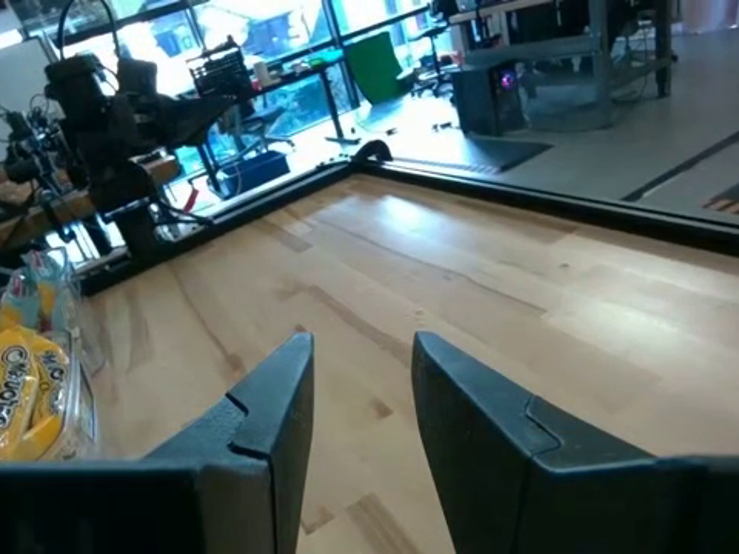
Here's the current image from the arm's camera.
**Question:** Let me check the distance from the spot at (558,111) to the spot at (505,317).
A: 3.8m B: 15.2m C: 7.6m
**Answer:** A

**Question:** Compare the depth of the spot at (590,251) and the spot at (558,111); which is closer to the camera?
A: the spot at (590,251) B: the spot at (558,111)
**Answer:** A

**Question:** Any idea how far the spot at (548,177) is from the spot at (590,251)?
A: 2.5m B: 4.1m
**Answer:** A

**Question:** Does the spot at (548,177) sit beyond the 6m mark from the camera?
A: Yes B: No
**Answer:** B

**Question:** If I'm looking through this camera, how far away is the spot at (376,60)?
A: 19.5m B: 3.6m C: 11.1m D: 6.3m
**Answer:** B

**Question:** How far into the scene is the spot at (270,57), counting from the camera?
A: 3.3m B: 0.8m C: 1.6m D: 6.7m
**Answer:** A

